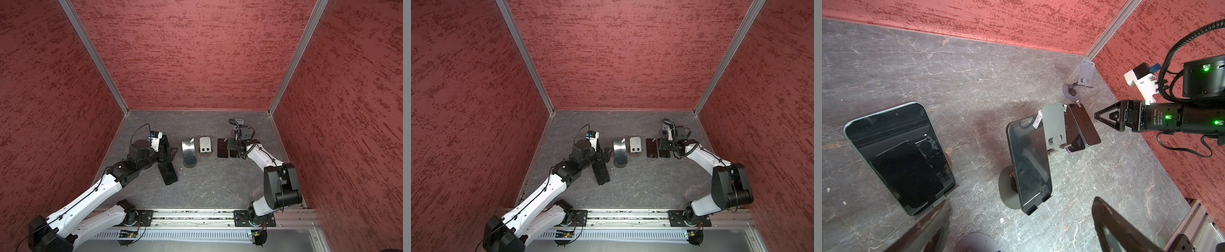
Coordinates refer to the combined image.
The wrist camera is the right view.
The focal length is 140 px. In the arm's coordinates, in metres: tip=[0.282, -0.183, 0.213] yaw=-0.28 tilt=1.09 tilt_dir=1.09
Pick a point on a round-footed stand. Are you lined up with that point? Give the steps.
Round-footed stand: pixel (1006, 191)
Where the gripper would land if lowered straight down: (979, 218)
Offset right in the image ≈ 0.047 m
Offset up in the image ≈ 0.045 m
Image right, in the arm's axes = (cos(yaw), sin(yaw)) = (cos(-0.28), sin(-0.28)) = (0.961, -0.276)
Image up, in the arm's axes = (-sin(yaw), cos(yaw)) = (0.276, 0.961)
Move = offset right * image right + offset up * image up = 0.047 * (0.961, -0.276) + 0.045 * (0.276, 0.961) = (0.058, 0.030) m
New position = tip + move = (0.282, -0.183) + (0.058, 0.030) = (0.340, -0.153) m
Length of the move = sqrt(0.058^2 + 0.030^2) = 0.065 m
Lined up (within 0.02 m)? 0.065 >= 0.02, so no
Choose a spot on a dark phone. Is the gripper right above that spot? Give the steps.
Dark phone: pixel (898, 157)
Where the gripper would land if lowered straight down: (979, 218)
Offset right in the image ≈ -0.116 m
Offset up in the image ≈ 0.057 m
Image right, in the arm's axes = (cos(yaw), sin(yaw)) = (cos(-0.28), sin(-0.28)) = (0.961, -0.276)
Image up, in the arm's axes = (-sin(yaw), cos(yaw)) = (0.276, 0.961)
Move = offset right * image right + offset up * image up = -0.116 * (0.961, -0.276) + 0.057 * (0.276, 0.961) = (-0.096, 0.087) m
New position = tip + move = (0.282, -0.183) + (-0.096, 0.087) = (0.186, -0.096) m
Length of the move = sqrt((-0.096)^2 + 0.087^2) = 0.130 m
Lined up (within 0.02 m)? 0.130 >= 0.02, so no
